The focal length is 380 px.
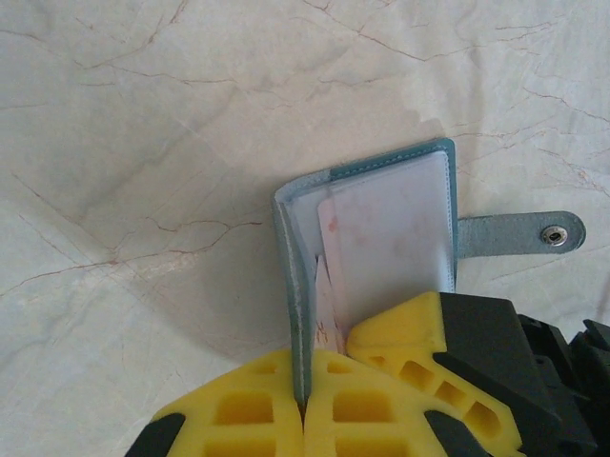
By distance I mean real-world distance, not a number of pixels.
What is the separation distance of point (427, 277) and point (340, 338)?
0.162 ft

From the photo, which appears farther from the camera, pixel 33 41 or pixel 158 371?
pixel 158 371

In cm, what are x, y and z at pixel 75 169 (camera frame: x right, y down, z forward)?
(-6.7, -1.8, 11.1)

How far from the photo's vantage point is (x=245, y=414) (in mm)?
71

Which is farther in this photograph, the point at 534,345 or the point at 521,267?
the point at 521,267

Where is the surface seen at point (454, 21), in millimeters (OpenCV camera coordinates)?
(59, -80, 142)

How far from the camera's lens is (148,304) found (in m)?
0.134

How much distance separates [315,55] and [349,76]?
0.049 feet

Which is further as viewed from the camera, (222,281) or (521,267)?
(521,267)

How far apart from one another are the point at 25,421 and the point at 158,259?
7.5 centimetres

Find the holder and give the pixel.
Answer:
(287, 248)

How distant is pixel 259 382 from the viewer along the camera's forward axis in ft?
0.239

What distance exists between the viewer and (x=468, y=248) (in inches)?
7.33

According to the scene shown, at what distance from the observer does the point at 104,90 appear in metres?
0.107

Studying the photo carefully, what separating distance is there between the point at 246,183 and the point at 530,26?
0.137m

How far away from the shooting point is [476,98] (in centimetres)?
15.8

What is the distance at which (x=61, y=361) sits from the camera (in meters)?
0.129

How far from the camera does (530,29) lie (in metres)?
0.157
